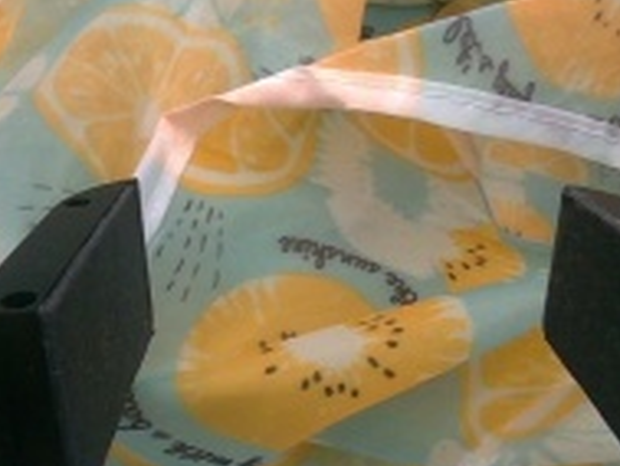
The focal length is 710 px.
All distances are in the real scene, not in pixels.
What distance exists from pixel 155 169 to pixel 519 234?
7.8 centimetres

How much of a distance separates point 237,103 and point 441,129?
0.042 m

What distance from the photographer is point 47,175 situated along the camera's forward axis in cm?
13.6

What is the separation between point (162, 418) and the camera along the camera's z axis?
0.125m

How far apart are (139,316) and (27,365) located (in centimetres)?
2.8

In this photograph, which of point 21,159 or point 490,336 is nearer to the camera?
point 490,336

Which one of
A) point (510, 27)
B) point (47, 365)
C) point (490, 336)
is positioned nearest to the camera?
point (47, 365)

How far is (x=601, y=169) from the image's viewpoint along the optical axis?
0.150 m

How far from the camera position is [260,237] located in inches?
5.22

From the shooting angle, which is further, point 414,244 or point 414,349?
point 414,244

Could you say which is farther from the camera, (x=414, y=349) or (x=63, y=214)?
(x=414, y=349)

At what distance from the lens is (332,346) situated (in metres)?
0.121

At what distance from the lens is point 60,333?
0.073 metres

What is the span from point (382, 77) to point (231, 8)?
0.046 m

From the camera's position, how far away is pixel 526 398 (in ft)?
0.460

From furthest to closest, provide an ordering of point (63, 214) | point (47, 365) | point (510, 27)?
point (510, 27) → point (63, 214) → point (47, 365)

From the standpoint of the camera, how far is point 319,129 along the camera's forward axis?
0.139 metres

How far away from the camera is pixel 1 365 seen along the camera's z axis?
73 mm

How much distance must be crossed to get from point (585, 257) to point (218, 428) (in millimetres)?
67

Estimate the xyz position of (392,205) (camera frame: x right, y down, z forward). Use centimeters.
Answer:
(1.7, -0.6, 14.4)

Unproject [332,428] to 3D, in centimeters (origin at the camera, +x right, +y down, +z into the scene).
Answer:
(0.5, 3.9, 14.0)

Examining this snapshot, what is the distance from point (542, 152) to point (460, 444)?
62mm

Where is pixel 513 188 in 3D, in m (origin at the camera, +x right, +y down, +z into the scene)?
(0.043, -0.009, 0.151)
